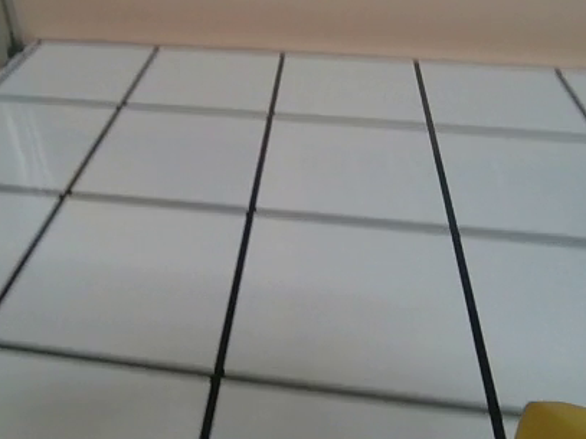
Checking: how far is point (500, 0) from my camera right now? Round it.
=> 45 cm
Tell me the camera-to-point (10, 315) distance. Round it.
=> 22 cm
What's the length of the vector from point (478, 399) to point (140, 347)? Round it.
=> 13 cm
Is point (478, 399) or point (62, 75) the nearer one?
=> point (478, 399)
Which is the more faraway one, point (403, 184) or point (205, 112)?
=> point (205, 112)
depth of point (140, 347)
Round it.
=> 22 cm
